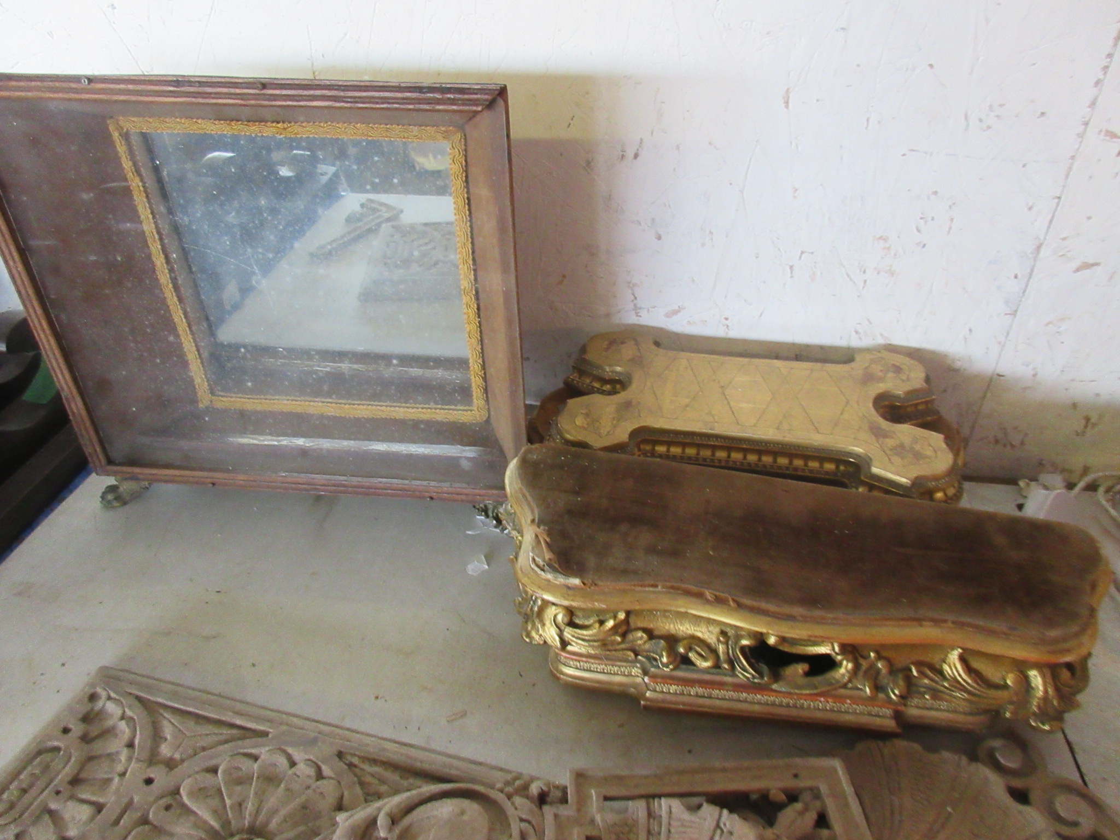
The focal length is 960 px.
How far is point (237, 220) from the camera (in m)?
0.740
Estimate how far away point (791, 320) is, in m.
0.849
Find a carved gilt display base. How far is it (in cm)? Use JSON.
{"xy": [799, 597], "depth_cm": 62.7}
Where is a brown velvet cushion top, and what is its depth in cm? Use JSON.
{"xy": [811, 548], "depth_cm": 65.4}
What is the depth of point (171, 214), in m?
0.737
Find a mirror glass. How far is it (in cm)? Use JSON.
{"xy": [320, 262], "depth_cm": 75.9}
